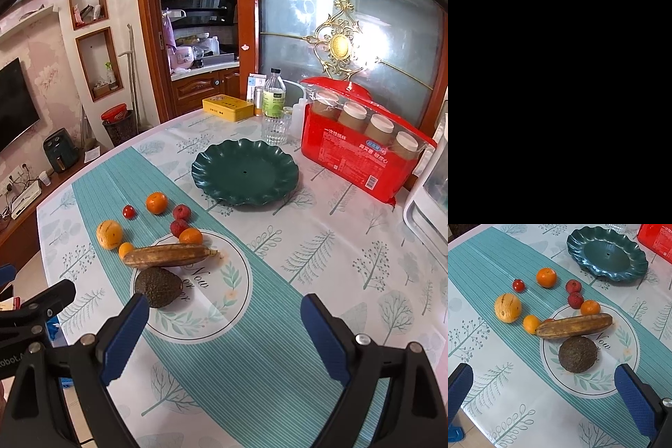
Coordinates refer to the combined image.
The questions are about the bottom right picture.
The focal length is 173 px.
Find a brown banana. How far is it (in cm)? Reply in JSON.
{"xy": [574, 326], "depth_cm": 27.3}
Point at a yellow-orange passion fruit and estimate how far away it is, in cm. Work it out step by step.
Position in the image: (508, 307)
Endpoints: (497, 297), (518, 318)
Apparent size = √((518 − 497)² + (318 − 297)²) = 30 px
Physical size ≈ 5.3 cm
Depth = focal length × physical size / apparent size = 173 × 5.3 / 30 = 30.6 cm
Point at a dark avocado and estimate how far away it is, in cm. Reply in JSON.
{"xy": [578, 354], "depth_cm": 24.9}
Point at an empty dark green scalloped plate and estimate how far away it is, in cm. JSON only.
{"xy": [609, 257], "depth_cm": 43.7}
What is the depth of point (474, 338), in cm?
32.4
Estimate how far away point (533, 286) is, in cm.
39.0
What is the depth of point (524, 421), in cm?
24.9
